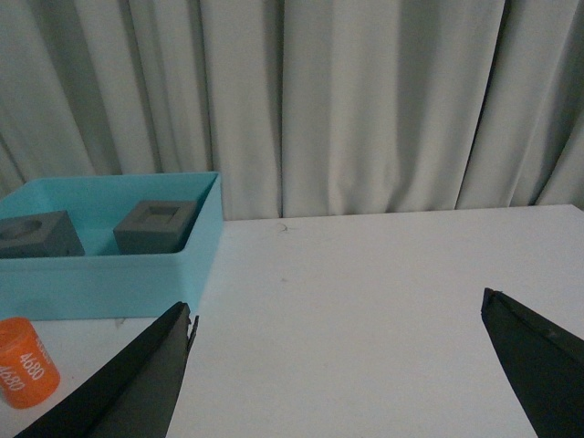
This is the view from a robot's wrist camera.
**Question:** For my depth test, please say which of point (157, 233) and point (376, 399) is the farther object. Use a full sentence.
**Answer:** For point (157, 233) versus point (376, 399), the deeper object is point (157, 233).

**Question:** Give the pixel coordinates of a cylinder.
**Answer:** (25, 362)

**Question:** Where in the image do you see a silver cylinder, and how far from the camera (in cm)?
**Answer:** I'd need a view that shows the silver cylinder, and this one doesn't.

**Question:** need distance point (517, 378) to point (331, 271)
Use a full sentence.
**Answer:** The real-world distance between point (517, 378) and point (331, 271) is approximately 45.1 cm.

